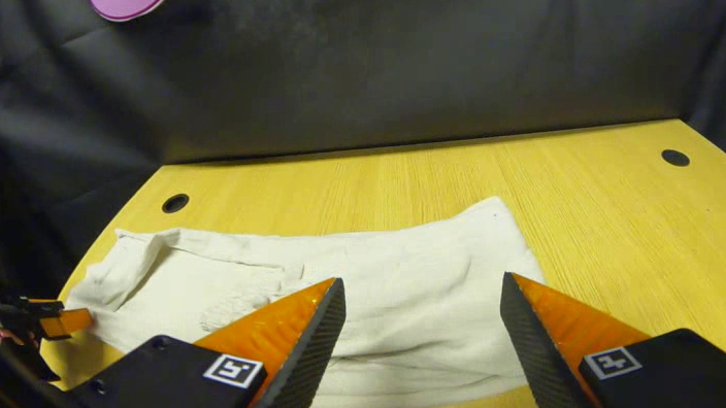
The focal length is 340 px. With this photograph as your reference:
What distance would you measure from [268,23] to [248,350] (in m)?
0.431

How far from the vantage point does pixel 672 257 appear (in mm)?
237

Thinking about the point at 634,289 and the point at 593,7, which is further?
the point at 593,7

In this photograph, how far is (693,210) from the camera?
0.267 metres

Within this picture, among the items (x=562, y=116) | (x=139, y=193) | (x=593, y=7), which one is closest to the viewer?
(x=593, y=7)

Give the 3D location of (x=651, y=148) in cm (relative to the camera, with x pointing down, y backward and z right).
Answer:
(-7.9, -38.1, 46.7)

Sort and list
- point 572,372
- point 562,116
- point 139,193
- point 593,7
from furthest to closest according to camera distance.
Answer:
point 139,193
point 562,116
point 593,7
point 572,372

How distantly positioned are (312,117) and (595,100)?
0.466 m

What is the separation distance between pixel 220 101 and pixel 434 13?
1.167 ft

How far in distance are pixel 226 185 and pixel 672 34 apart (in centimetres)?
83.0

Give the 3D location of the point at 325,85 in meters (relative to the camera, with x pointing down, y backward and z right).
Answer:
(-0.188, -0.439, -0.058)

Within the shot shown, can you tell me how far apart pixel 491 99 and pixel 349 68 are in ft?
0.710

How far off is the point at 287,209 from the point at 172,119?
297 mm

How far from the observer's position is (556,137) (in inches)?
18.26

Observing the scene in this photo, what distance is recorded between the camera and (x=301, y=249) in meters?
0.362

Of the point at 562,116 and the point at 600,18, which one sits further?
the point at 562,116

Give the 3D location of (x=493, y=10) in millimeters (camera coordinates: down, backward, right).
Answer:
(-281, -332, 163)

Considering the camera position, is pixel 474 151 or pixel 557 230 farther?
pixel 474 151

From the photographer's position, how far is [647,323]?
0.200 metres

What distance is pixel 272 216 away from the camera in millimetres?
442

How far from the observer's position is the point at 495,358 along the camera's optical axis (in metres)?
0.206

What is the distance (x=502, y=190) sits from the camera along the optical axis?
398mm

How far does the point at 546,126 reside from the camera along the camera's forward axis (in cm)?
46.6
